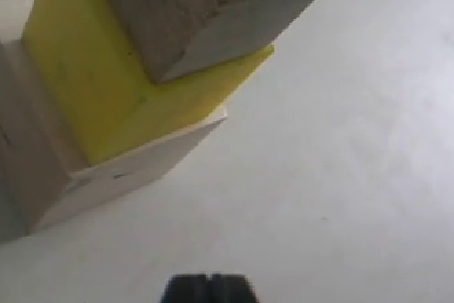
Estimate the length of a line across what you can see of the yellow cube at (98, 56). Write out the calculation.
Physical size: about 7.8 cm
Edge pixels: (29, 16), (203, 118)
Size in pixels = sqrt((203 - 29)^2 + (118 - 16)^2) = 202 px
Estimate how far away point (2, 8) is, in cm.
27.3
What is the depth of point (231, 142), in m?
0.392
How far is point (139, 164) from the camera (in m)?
0.301
